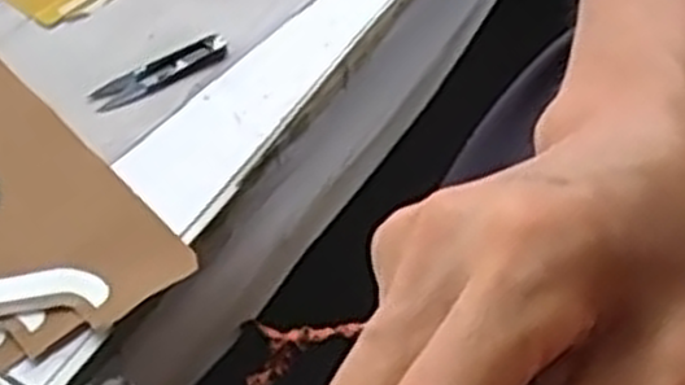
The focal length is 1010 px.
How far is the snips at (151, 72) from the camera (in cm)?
65.2
